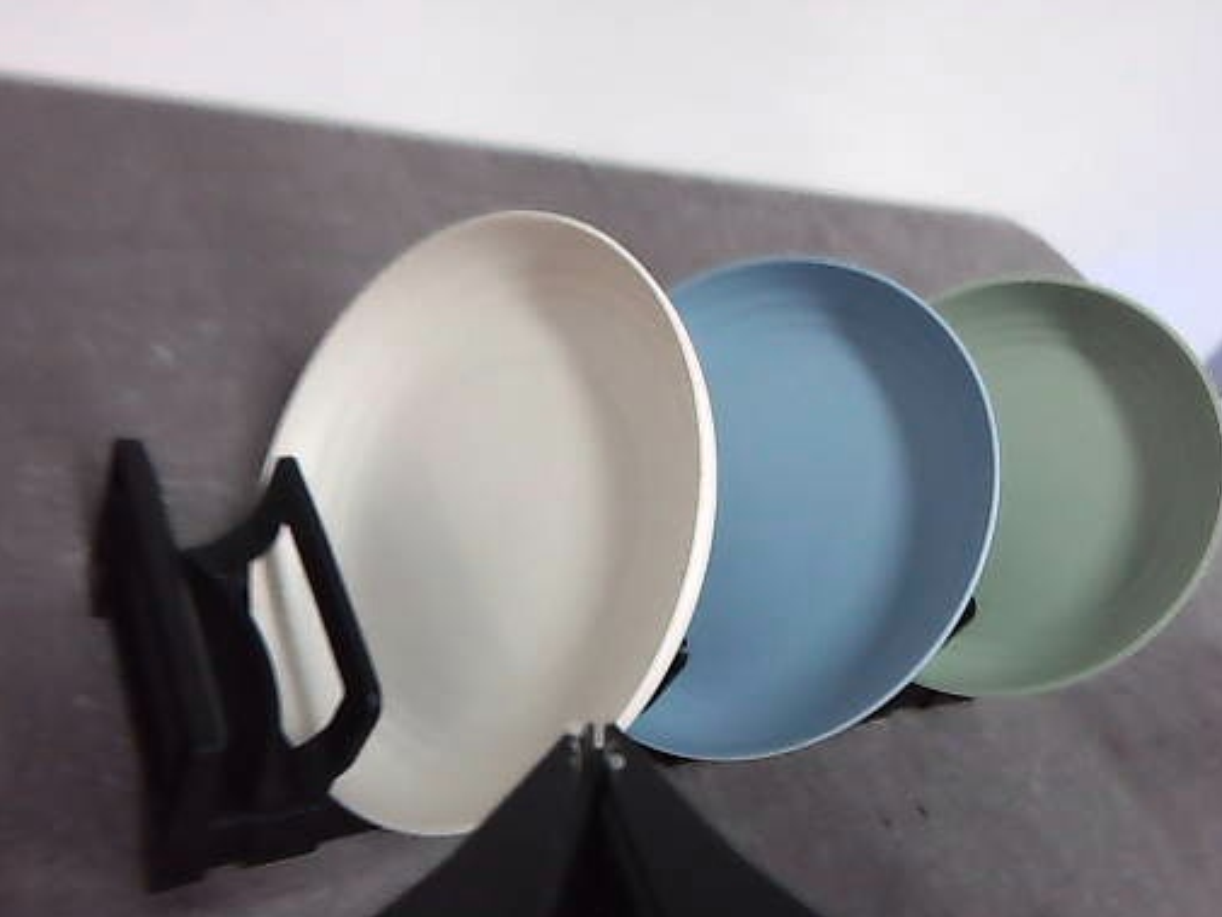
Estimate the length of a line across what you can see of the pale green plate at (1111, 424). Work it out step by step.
Actual span ≈ 17.7 cm
Edges: (1070, 680), (1085, 286)
Span in pixels = √((1085 - 1070)² + (680 - 286)²) = 394 px
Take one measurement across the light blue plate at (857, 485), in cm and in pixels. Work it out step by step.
Actual span ≈ 18.5 cm
Edges: (802, 745), (847, 266)
Span in pixels = √((847 - 802)² + (745 - 266)²) = 481 px
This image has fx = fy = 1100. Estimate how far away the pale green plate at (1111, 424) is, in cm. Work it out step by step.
Distance = focal length × actual span / span in pixels = 1100 × 17.7 / 394 = 49.4 cm
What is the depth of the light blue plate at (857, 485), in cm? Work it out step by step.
Distance = focal length × actual span / span in pixels = 1100 × 18.5 / 481 = 42.3 cm
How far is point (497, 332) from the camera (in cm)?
39.5
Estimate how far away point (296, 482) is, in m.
0.385
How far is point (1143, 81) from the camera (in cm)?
98.9
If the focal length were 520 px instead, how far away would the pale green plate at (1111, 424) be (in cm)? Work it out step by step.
Distance = focal length × actual span / span in pixels = 520 × 17.7 / 394 = 23.4 cm
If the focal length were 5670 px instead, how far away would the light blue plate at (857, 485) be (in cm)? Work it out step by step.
Distance = focal length × actual span / span in pixels = 5670 × 18.5 / 481 = 218.1 cm
